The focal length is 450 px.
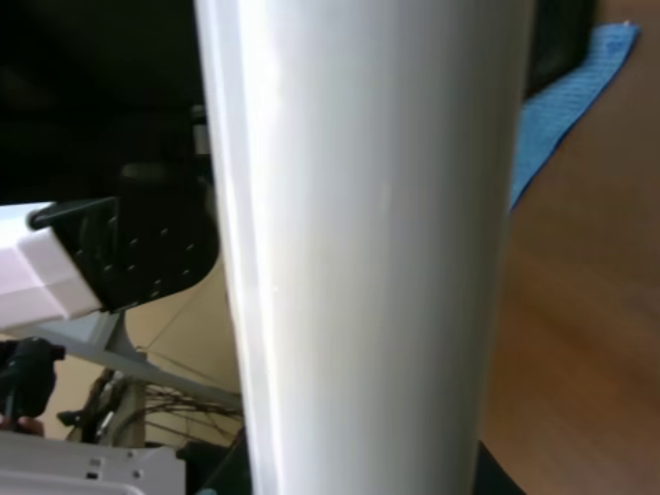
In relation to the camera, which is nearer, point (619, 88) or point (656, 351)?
point (656, 351)

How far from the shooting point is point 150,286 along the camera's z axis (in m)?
0.237

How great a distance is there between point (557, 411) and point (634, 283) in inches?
4.39

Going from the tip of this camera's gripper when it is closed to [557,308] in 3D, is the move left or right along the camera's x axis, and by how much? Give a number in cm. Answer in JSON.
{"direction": "right", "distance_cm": 18.2}

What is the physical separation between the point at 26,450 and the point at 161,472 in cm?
8.8

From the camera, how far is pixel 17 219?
0.228 m

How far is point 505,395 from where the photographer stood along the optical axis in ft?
1.189

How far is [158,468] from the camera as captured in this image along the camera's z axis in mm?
340

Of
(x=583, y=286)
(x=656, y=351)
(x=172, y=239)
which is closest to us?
(x=172, y=239)

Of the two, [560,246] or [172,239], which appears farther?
[560,246]

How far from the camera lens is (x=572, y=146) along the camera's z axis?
424mm

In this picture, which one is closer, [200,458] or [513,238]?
[200,458]

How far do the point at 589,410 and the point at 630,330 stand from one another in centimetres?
6.4

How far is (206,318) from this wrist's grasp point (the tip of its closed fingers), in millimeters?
1694

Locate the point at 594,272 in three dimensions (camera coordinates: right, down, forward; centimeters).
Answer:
(21.4, 2.0, 35.0)

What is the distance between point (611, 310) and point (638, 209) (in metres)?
0.087

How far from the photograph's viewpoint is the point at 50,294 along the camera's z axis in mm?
233

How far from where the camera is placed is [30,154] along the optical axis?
121 millimetres

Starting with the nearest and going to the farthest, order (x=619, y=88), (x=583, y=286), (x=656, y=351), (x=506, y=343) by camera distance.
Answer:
1. (x=656, y=351)
2. (x=583, y=286)
3. (x=506, y=343)
4. (x=619, y=88)

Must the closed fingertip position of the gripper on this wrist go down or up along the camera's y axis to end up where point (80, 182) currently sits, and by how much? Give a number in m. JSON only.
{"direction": "up", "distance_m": 0.050}

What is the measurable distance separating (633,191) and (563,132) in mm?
109

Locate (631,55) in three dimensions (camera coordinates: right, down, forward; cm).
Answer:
(29.2, -18.6, 41.8)

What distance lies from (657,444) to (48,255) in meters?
0.363

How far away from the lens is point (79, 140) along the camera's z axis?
0.127 metres

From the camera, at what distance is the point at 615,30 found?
17.20 inches

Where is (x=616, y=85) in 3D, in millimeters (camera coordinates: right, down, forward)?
(275, -155, 415)

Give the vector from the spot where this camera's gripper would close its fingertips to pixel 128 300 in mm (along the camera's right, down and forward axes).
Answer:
(-110, -4, 140)
